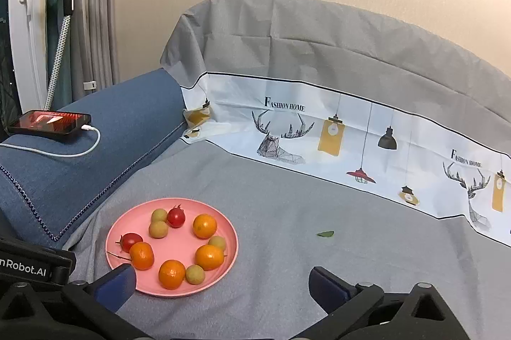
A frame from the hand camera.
What's the minimum gripper opening that fits around the orange at pixel 172,270?
=> 33 millimeters
What depth does the camera see the phone at pixel 55,125 at?
=> 361 millimeters
Give the depth of the green fruit at pixel 194,273 relative to the camera.
=> 347 millimeters
Which is closer to the camera if you compare the pink plate at pixel 180,245 and the orange at pixel 172,270?
=> The orange
